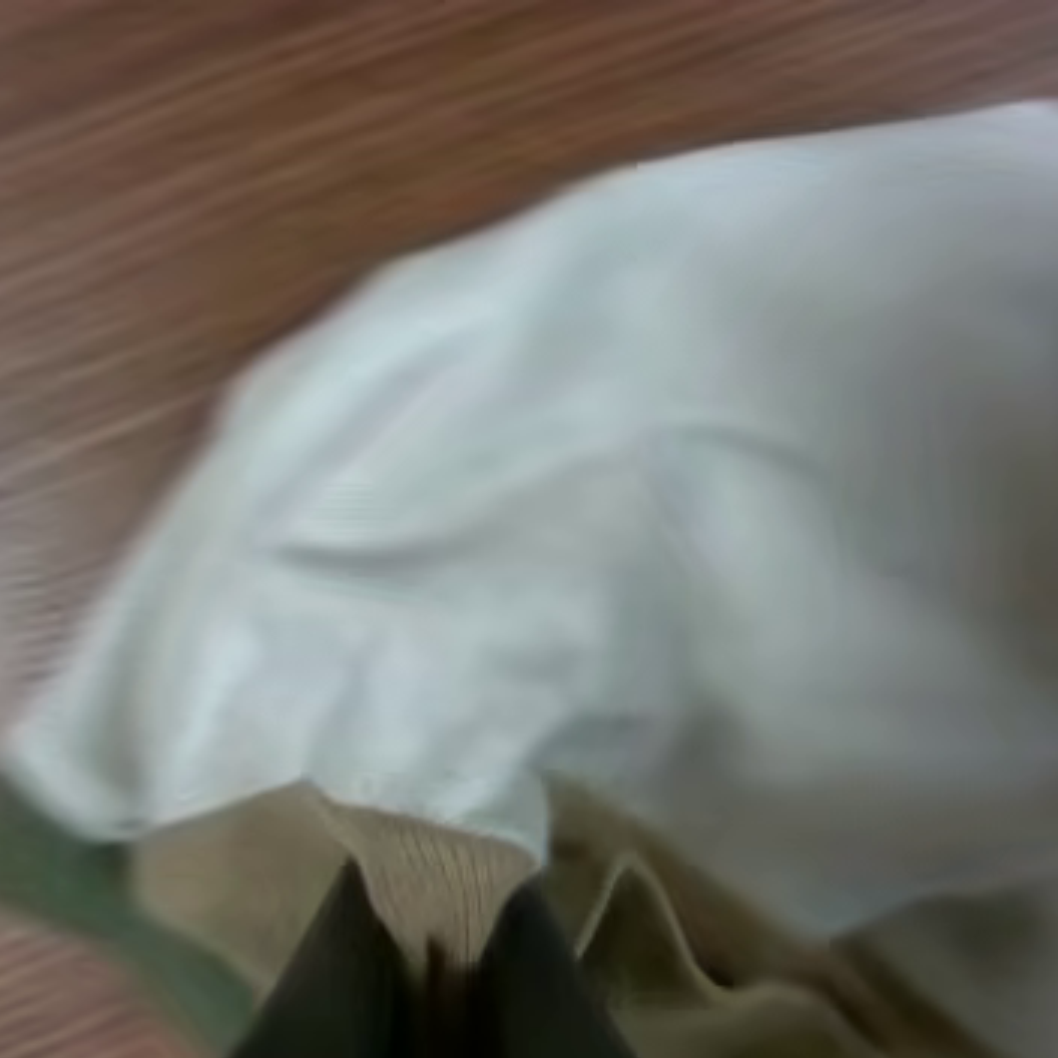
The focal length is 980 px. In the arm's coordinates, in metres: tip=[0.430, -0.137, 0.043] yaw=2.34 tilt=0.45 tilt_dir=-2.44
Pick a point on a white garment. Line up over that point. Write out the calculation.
White garment: at (810, 500)
Spot straight below the gripper: (427, 771)
Gap right in the picture ≈ 0.057 m
Gap up in the picture ≈ 0.041 m
Picture right, in the arm's axes = (cos(yaw), sin(yaw)) = (cos(2.34), sin(2.34)) = (-0.696, 0.718)
Picture up, in the arm's axes = (-sin(yaw), cos(yaw)) = (-0.718, -0.696)
Move = gap right × picture right + gap up × picture up = 0.057 × (-0.696, 0.718) + 0.041 × (-0.718, -0.696) = (-0.069, 0.012) m
Target = tip + move = (0.430, -0.137) + (-0.069, 0.012) = (0.361, -0.125) m
Length of the move = √((-0.069)² + 0.012²) = 0.070 m
Lined up already (within 0.02 m)? 0.070 ≥ 0.02, so no
